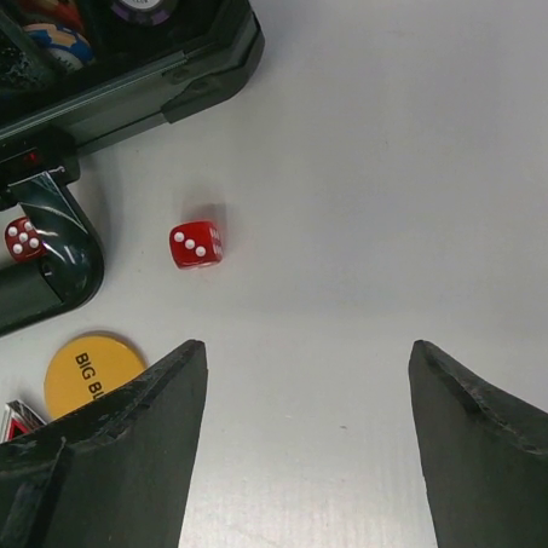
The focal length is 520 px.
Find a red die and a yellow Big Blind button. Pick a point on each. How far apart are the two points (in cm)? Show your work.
Red die: pixel (197, 251), depth ≈ 21.2 cm
Yellow Big Blind button: pixel (97, 363), depth ≈ 22.9 cm
Gap across the image ≈ 6.8 cm
Depth gap = 22.9 - 21.2 = 1.7 cm
Distance = sqrt(gap across the image^2 + depth gap^2) = sqrt(6.8^2 + 1.7^2) = 7.0 cm
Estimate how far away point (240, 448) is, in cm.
22.7
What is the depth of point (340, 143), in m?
0.23
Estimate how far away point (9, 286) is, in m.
0.21
